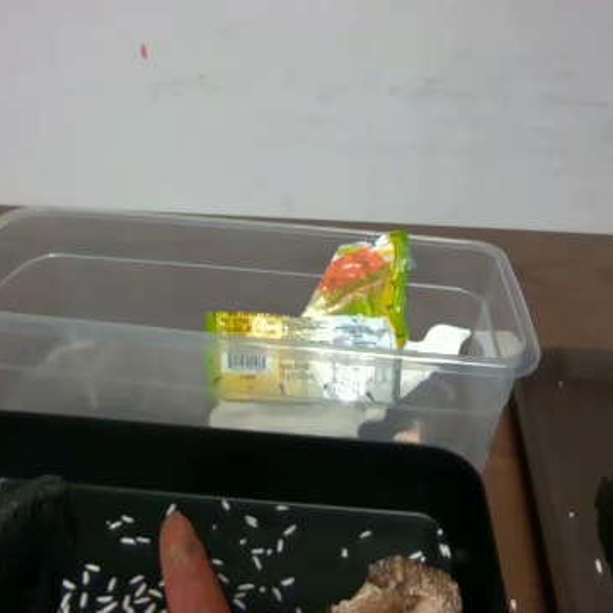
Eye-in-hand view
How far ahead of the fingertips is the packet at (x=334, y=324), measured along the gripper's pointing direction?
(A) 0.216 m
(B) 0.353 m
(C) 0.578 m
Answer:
A
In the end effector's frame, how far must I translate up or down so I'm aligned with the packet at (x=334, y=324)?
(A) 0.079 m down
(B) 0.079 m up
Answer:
A
